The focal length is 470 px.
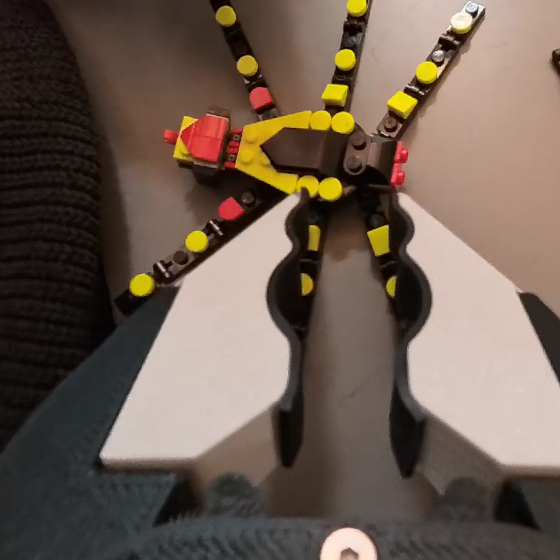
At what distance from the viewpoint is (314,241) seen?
0.17 metres

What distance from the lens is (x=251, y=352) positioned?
83mm

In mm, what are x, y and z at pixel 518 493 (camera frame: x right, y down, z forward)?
(32, 28, 61)

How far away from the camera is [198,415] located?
0.243 ft

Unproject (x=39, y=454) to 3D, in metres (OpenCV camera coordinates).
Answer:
(-0.032, 0.023, 0.072)

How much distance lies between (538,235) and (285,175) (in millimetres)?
90

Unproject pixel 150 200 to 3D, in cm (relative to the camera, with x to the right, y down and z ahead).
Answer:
(-5.1, -3.5, 20.0)

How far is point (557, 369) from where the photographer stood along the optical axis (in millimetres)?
72

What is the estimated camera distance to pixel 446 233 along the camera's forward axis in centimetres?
10.5

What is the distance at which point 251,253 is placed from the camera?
106 mm

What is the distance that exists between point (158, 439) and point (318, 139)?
4.43 inches

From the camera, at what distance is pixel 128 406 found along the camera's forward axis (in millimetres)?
77

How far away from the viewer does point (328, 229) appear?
6.83 inches

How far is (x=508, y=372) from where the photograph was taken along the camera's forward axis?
73 millimetres
